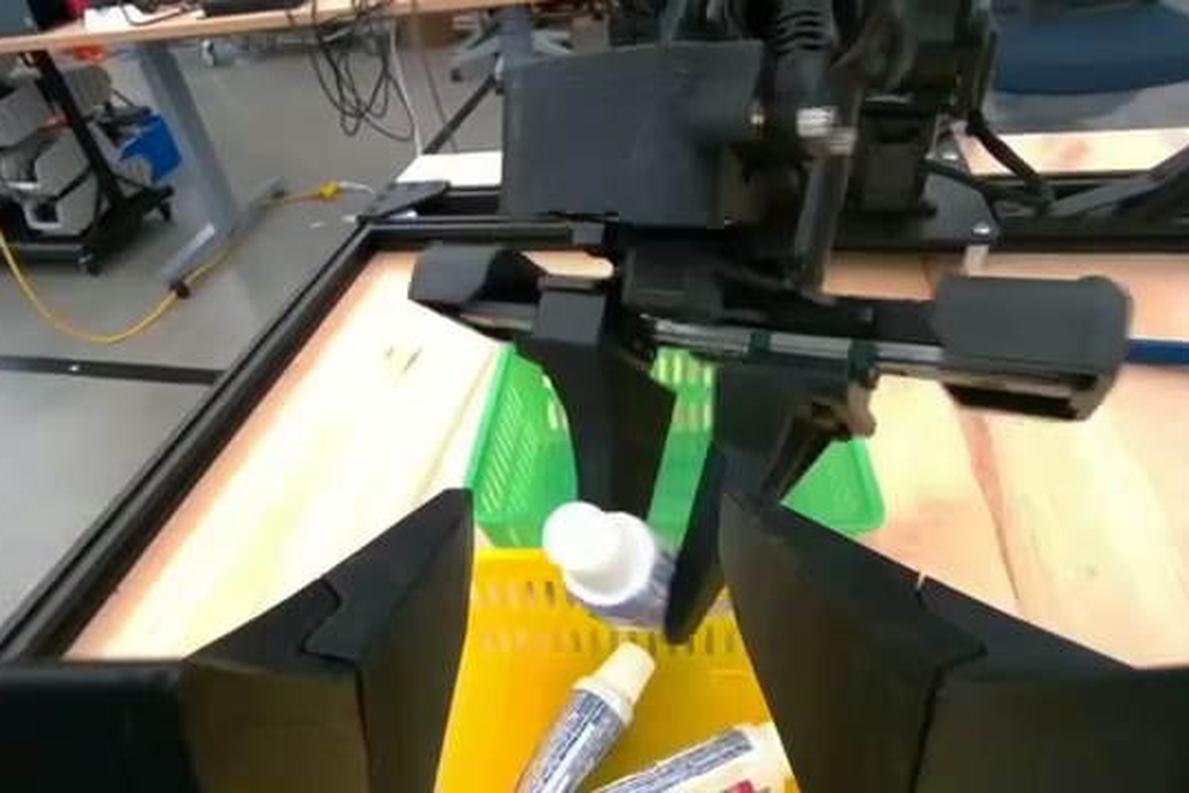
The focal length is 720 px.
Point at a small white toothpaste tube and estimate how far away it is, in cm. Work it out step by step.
Position in the image: (591, 723)
Edge pixels: (562, 709), (615, 741)
Size in pixels = sqrt((615 - 562)^2 + (741 - 709)^2) = 62 px
True size ≈ 2.0 cm
Depth = focal length * true size / size in pixels = 720 * 2.0 / 62 = 23.2 cm
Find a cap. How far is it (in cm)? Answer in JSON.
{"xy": [626, 672], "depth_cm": 24.6}
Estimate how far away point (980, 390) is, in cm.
18.5
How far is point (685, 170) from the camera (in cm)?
13.5
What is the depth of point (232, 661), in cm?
6.0
